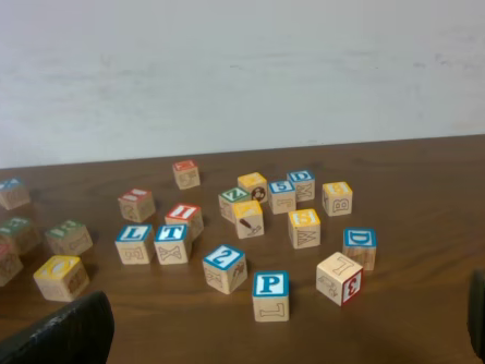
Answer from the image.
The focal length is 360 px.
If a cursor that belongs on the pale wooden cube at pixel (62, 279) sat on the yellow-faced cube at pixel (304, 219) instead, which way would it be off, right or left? right
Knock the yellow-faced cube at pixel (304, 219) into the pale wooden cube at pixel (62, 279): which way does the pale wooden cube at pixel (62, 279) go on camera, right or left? left
